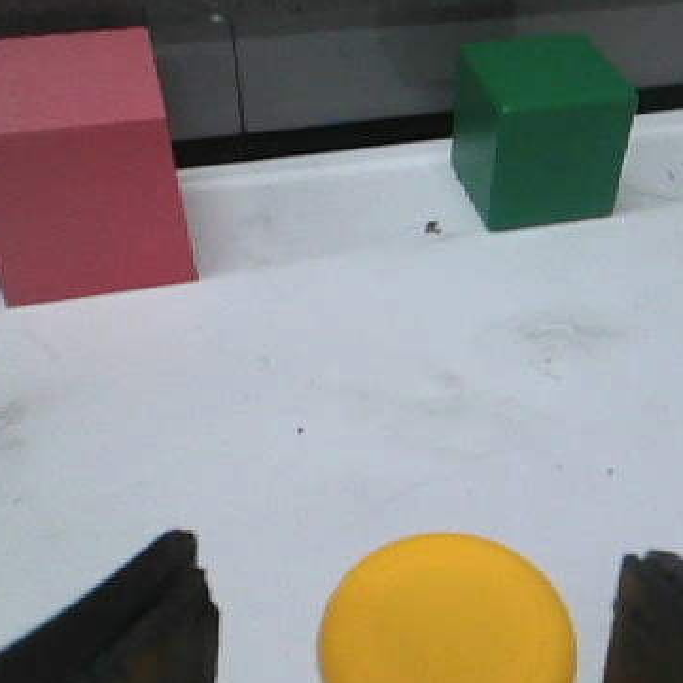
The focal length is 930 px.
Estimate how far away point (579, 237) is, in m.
0.33
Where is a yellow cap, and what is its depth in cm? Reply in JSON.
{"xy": [449, 638], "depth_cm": 12.9}
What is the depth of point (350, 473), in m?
0.25
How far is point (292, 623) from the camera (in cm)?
21.4
